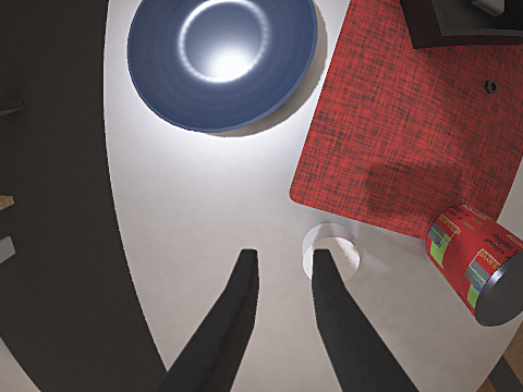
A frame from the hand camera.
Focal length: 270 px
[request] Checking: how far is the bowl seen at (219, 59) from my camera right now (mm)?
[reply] 213 millimetres
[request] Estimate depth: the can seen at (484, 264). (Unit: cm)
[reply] 14.7 centimetres
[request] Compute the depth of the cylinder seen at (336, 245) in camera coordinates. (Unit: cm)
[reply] 22.4 centimetres
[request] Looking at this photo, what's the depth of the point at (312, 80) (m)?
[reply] 0.213 metres
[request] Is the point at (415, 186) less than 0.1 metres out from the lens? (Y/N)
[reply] N
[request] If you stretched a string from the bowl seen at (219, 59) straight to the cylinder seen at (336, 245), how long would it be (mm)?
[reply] 189 millimetres
